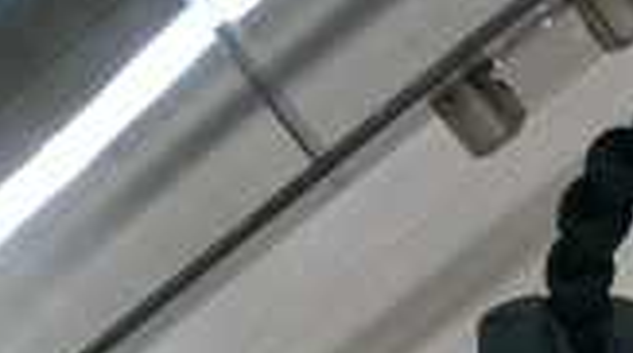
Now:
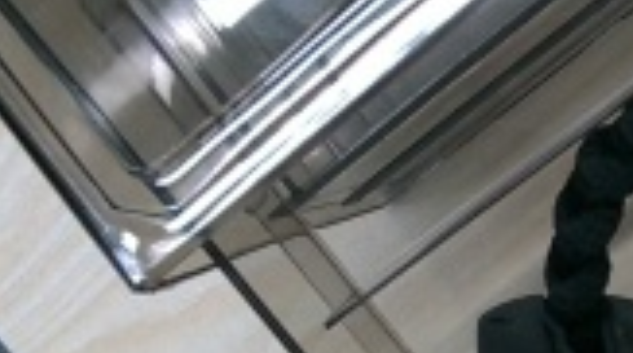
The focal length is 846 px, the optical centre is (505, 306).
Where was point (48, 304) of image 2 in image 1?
out of view
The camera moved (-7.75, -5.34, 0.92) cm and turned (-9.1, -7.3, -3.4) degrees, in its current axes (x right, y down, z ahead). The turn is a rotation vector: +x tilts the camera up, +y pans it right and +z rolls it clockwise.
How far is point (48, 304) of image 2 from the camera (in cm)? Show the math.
Match in image 1: out of view, so can't triangulate
Depth ~ 21.9 cm
